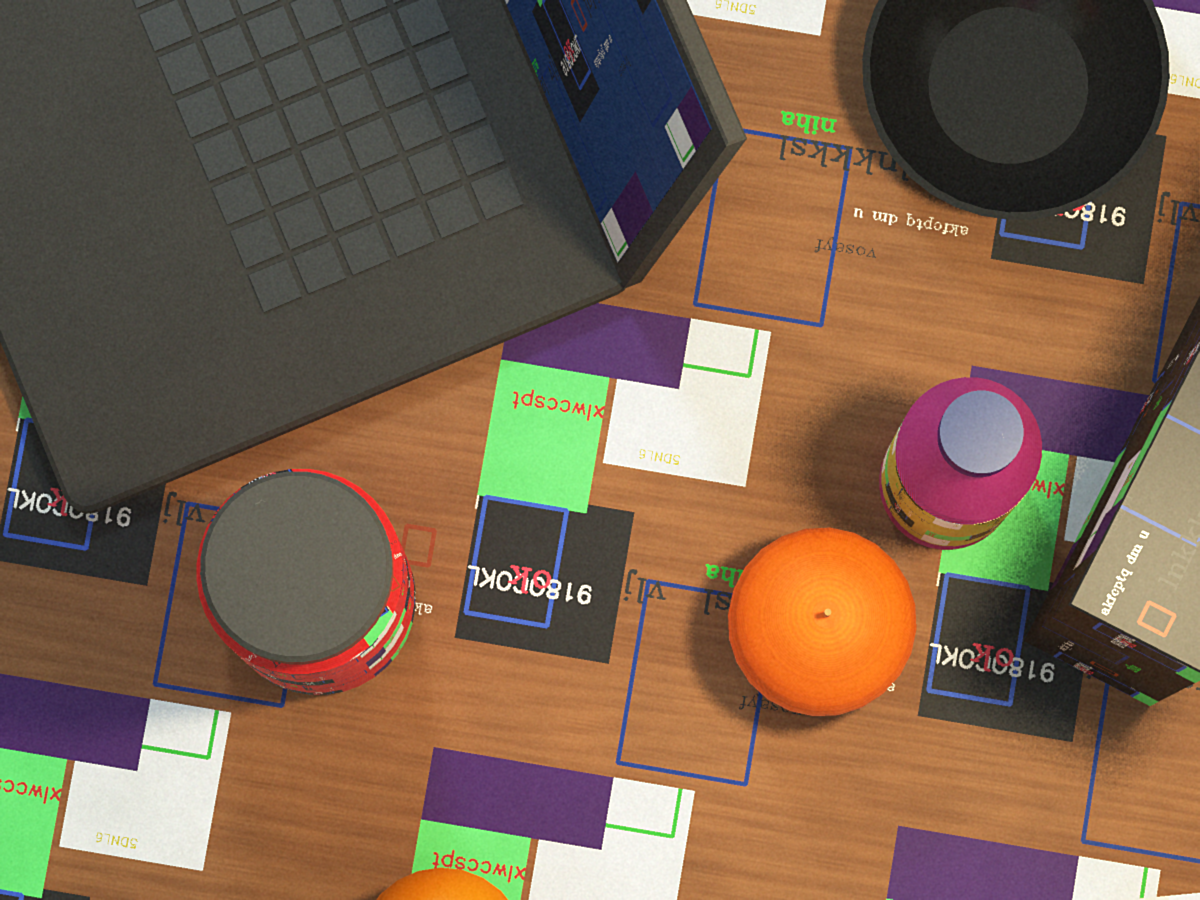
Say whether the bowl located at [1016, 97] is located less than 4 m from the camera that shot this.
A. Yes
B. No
A. Yes
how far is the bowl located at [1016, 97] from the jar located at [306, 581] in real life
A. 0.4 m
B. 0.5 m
A. 0.4 m
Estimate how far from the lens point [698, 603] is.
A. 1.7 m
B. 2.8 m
A. 1.7 m
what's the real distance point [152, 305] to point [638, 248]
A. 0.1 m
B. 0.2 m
B. 0.2 m
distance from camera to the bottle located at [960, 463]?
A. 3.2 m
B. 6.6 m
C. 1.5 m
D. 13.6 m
C. 1.5 m
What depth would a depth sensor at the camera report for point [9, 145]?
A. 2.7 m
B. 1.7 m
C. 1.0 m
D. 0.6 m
B. 1.7 m
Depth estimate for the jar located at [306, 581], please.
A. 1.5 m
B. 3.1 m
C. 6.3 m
A. 1.5 m
